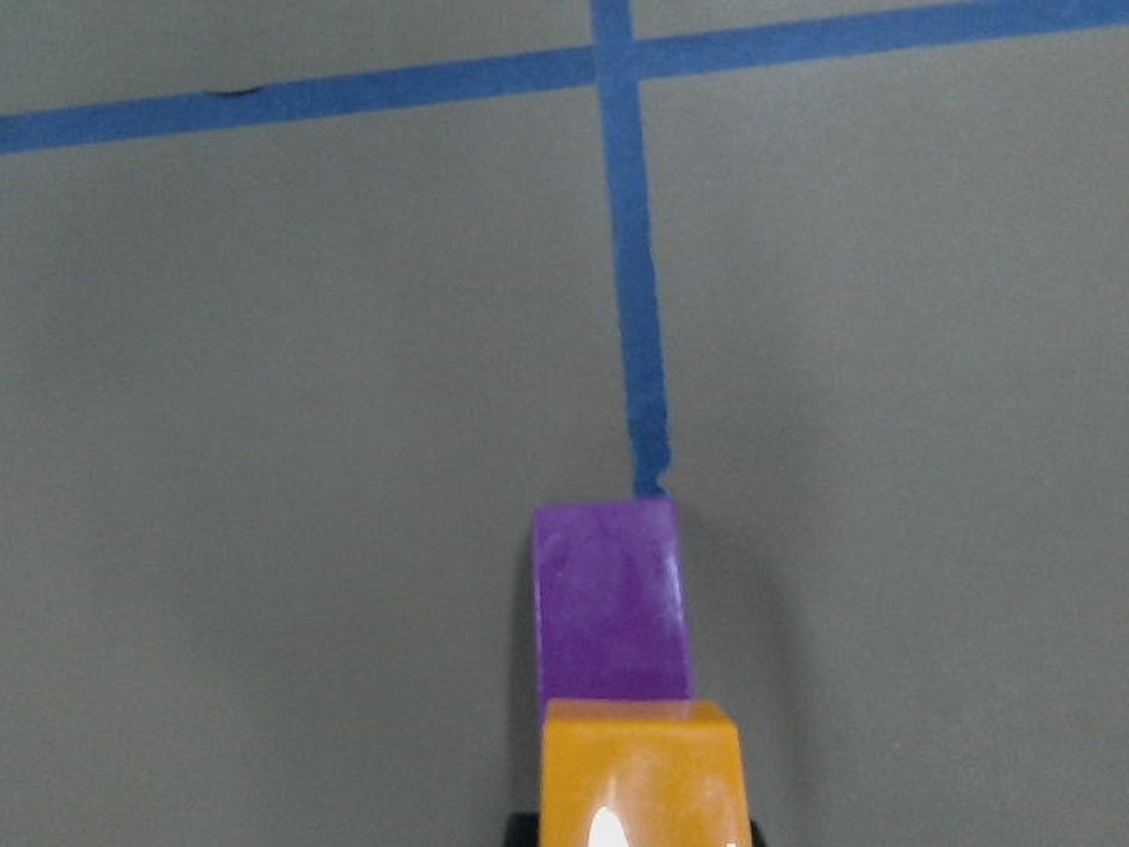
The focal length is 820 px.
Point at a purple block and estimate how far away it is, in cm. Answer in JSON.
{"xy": [607, 600], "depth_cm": 17.2}
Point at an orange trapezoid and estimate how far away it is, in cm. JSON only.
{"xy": [641, 772], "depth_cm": 13.3}
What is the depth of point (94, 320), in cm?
20.9
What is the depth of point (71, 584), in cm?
20.7
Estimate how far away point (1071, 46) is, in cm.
19.8
